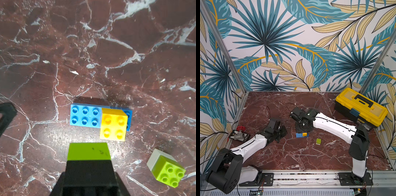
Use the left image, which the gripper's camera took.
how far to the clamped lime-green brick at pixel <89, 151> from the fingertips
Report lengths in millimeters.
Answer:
19
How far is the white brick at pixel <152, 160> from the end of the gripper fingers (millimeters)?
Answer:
163
